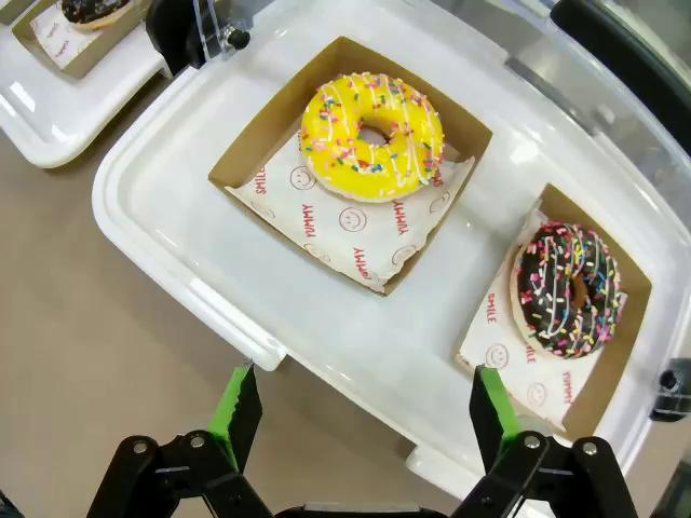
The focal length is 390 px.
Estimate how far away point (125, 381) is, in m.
0.227
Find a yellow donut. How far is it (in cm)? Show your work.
Pixel: (365, 172)
Edges: (301, 137), (443, 137)
Size in pixels = 443 − 301 = 142 px
True size ≈ 9.1 cm
Distance = focal length × true size / size in pixels = 390 × 9.1 / 142 = 25.0 cm
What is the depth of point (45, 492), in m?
0.202
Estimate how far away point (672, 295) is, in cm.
26.8
